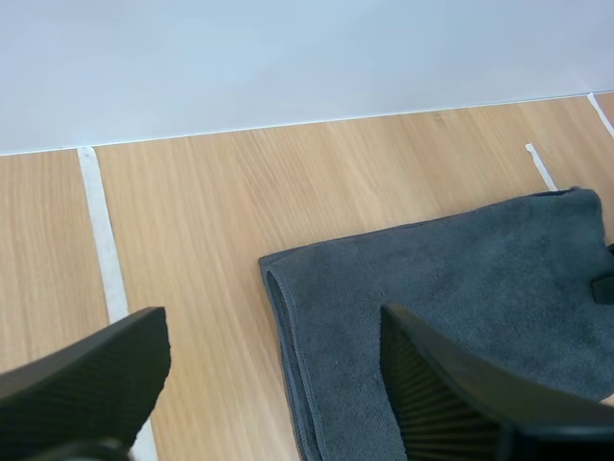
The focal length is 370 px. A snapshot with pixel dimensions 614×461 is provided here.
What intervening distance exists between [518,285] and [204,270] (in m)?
0.28

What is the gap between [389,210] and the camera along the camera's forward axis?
336 mm

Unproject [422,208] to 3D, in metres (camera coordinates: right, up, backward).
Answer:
(0.102, 0.018, -0.349)

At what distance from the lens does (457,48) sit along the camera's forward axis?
1.021ft

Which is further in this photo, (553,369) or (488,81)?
(488,81)

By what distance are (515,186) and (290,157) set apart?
0.25 meters

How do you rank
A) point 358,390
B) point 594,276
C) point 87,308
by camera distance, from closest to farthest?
point 87,308 → point 358,390 → point 594,276

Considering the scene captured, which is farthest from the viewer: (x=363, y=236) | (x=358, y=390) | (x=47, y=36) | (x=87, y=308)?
(x=363, y=236)

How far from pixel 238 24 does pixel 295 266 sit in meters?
0.17

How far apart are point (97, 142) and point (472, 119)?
0.37 metres

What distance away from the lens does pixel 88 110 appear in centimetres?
24.5

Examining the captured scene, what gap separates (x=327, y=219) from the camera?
0.31 meters

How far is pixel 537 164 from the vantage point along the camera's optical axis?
42.1 cm

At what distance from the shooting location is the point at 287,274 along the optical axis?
0.925 feet

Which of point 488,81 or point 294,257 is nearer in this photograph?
point 294,257

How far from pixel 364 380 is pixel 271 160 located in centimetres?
18.9

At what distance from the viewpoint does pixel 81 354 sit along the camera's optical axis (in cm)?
7.9

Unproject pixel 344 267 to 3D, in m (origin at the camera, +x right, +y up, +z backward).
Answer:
(0.025, -0.031, -0.299)

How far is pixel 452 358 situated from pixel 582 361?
0.34 meters

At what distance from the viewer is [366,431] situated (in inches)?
10.10

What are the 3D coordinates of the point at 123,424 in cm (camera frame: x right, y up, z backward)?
(-4.7, -4.9, -9.2)

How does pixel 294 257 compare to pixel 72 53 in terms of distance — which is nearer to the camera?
pixel 72 53

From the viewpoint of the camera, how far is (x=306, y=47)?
254 millimetres
